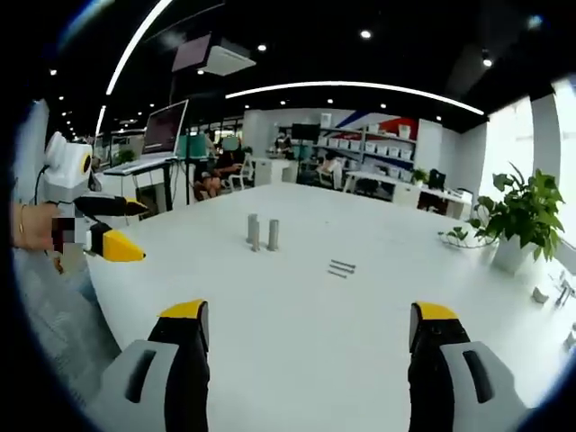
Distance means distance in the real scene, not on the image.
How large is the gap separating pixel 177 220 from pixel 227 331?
0.418 m

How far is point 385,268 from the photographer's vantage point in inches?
14.54

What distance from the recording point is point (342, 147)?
5.306 meters

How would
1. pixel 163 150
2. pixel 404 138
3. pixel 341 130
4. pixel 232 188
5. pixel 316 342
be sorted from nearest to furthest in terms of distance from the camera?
pixel 316 342, pixel 163 150, pixel 232 188, pixel 404 138, pixel 341 130

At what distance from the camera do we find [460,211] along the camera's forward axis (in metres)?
2.309

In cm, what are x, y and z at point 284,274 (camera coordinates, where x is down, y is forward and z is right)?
(9.5, 32.8, -2.7)

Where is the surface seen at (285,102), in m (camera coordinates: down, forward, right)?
(-3.854, 5.393, -0.470)

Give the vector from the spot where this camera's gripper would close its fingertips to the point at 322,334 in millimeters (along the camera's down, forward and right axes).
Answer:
(83, 84, 24)

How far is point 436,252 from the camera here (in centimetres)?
45.5

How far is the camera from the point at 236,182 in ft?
8.637

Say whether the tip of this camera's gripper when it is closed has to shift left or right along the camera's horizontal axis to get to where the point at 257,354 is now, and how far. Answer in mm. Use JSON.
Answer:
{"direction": "left", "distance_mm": 51}

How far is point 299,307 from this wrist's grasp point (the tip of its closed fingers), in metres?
0.144

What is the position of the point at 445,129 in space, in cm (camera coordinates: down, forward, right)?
(-259.8, 382.1, 414.0)

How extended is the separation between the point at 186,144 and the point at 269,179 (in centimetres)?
219.7

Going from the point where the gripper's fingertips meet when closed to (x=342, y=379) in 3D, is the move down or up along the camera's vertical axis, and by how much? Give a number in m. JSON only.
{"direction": "down", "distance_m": 0.107}

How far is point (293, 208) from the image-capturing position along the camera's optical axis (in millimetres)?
715

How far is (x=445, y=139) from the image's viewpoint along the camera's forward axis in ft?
12.785

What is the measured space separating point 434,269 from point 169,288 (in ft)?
1.789

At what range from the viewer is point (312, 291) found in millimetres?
292

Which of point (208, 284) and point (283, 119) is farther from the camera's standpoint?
point (283, 119)

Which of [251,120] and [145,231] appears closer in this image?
[145,231]

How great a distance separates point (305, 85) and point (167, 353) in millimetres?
5168

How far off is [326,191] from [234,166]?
183.6 centimetres

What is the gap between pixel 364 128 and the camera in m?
4.878

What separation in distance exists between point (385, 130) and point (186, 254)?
5.841 meters

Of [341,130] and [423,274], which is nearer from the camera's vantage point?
[423,274]

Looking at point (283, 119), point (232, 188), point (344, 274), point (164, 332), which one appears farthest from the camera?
point (283, 119)
